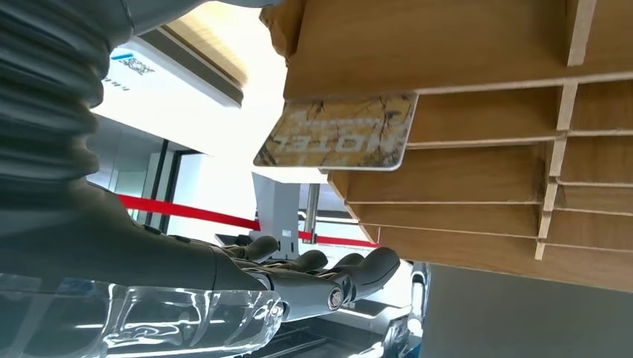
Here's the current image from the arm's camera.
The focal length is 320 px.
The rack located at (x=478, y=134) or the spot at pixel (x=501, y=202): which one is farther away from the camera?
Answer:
spot at pixel (x=501, y=202)
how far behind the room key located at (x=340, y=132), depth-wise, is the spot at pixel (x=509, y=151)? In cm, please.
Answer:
4.0
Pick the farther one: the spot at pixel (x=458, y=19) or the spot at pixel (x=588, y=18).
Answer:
spot at pixel (x=458, y=19)
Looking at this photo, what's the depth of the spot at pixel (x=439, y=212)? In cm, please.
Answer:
18.8
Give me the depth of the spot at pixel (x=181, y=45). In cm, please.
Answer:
23.6
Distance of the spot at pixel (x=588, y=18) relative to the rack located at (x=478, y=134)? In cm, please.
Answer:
4.8
